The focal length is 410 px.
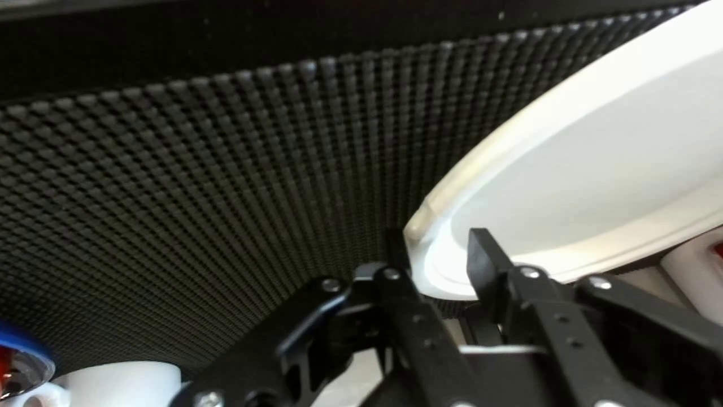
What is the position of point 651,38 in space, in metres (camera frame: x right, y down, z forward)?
(0.084, -0.049, 0.121)

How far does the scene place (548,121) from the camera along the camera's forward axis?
13.3cm

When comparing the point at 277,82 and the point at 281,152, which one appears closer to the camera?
the point at 277,82

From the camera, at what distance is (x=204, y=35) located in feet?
0.306

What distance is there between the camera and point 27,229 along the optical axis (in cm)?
13.8

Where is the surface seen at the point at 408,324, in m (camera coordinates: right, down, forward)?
(0.010, 0.027, 0.095)

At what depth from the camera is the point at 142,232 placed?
0.154 meters

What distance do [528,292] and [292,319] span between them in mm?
64

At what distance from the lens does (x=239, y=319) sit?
0.848 ft

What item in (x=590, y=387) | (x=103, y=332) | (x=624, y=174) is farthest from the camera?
(x=103, y=332)

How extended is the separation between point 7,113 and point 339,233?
122mm

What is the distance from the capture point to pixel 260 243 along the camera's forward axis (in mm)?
181

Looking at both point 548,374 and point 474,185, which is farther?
point 474,185

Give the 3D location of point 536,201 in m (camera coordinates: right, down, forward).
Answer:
(0.080, -0.002, 0.192)

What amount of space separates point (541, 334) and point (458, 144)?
7.8cm

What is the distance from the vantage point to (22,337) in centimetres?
16.5

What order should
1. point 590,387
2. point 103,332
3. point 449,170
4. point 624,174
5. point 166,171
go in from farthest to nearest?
point 103,332
point 624,174
point 449,170
point 166,171
point 590,387

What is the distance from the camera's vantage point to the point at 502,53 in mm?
118

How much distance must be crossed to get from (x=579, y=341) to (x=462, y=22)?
0.081 m

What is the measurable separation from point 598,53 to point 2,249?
0.207 metres

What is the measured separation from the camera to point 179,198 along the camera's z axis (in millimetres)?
141

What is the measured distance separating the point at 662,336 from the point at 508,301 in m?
0.038

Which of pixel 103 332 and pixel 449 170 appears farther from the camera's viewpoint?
pixel 103 332
